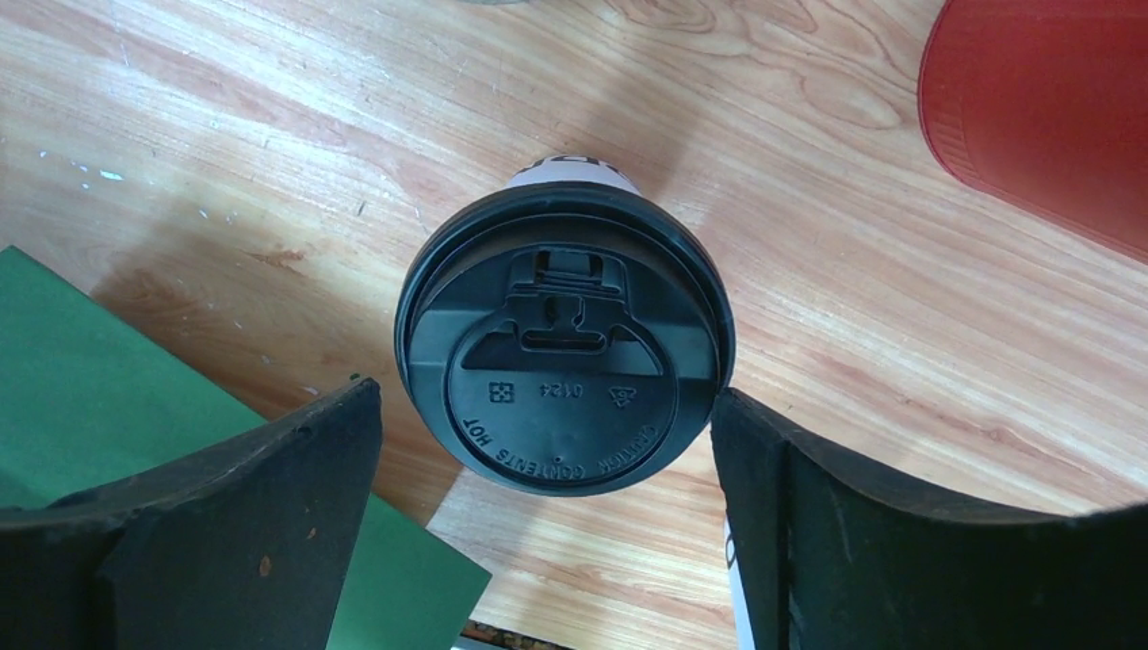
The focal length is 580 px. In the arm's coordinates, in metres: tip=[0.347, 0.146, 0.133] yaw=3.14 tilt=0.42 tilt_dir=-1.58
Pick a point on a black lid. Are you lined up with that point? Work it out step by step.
Black lid: pixel (563, 318)
Where the gripper would land: (545, 391)
Offset right in the picture ≈ 0.006 m
Offset up in the picture ≈ 0.023 m
Picture right, in the arm's axes = (cos(yaw), sin(yaw)) = (cos(3.14), sin(3.14)) = (-1.000, 0.002)
Picture up, in the arm's axes = (-sin(yaw), cos(yaw)) = (-0.002, -1.000)
Move = offset right * picture right + offset up * picture up = 0.006 * (-1.000, 0.002) + 0.023 * (-0.002, -1.000) = (-0.006, -0.023) m
Goal = tip + move = (0.347, 0.146) + (-0.006, -0.023) = (0.341, 0.123) m
Distance to move = sqrt((-0.006)^2 + (-0.023)^2) = 0.024 m
Lined up (within 0.02 m)? 0.024 >= 0.02, so no
